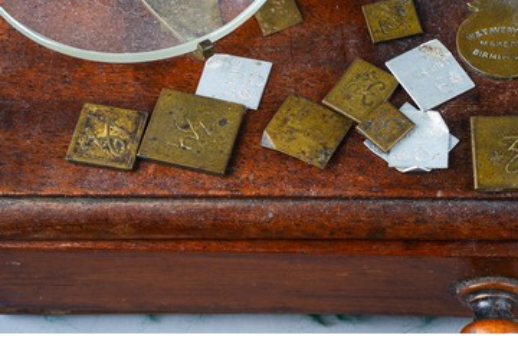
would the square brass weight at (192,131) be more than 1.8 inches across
No

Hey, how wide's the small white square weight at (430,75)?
~0.6 inches

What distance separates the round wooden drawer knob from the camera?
~13.0 inches

